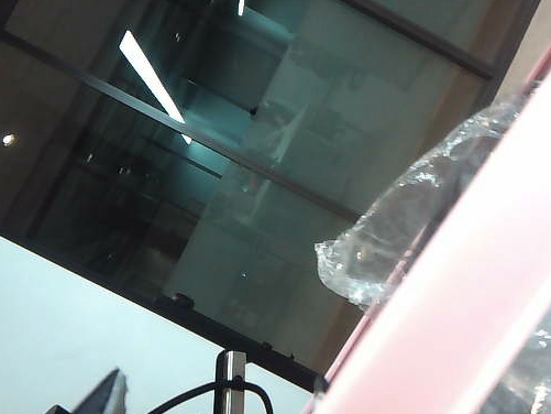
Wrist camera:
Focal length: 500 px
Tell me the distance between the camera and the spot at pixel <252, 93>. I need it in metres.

2.99 metres

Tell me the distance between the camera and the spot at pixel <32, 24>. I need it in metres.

2.69 metres

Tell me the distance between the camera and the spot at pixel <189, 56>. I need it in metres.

3.15 metres

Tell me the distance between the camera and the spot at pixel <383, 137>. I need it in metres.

2.86 metres

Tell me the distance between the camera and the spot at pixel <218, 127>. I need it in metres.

2.94 metres

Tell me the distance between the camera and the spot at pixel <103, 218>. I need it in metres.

3.20 metres

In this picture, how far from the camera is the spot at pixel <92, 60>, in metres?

3.19 metres

